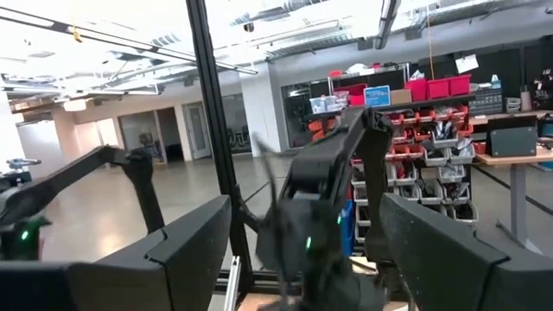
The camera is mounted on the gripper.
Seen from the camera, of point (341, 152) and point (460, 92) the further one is point (460, 92).
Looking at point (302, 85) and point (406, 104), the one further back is point (302, 85).
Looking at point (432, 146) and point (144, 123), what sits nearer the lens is point (432, 146).
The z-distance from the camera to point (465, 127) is 1.94 m.
